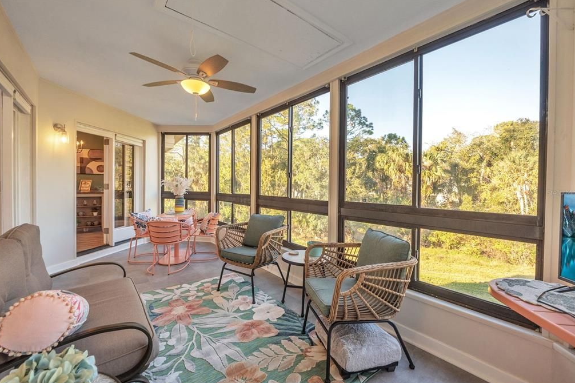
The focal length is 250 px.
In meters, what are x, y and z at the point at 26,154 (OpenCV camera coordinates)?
(-3.26, -0.46, 3.05)

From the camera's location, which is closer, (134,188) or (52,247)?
(52,247)

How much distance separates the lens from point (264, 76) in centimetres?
305

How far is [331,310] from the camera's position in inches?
63.0

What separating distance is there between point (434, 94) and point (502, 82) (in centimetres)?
44

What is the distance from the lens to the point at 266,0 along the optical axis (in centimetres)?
175

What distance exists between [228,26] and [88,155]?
627 cm

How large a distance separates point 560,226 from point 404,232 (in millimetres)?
1032

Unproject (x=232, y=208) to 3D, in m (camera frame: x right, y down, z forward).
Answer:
(-1.13, 0.36, 5.07)

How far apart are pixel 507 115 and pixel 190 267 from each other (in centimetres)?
403

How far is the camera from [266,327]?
217 cm

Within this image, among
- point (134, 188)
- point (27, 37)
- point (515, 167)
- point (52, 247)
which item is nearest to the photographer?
point (515, 167)

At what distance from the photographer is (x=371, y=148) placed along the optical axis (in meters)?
2.51

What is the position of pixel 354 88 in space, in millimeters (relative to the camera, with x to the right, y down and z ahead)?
(728, -1121, 2691)

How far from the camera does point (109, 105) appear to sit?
14.3 feet

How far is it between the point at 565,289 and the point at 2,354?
8.82 feet

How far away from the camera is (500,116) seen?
1714 millimetres

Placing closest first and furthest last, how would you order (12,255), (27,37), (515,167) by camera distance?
(12,255)
(515,167)
(27,37)

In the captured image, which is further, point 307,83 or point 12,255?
point 307,83

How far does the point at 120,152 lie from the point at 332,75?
4.38 m

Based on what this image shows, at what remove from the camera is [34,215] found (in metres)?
3.20

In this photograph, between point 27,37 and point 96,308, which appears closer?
point 96,308

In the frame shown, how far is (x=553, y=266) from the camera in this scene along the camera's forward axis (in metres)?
1.47
